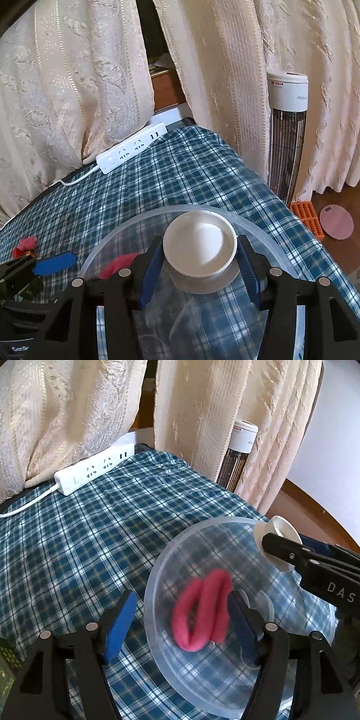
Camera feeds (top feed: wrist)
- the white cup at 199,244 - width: 2 inches
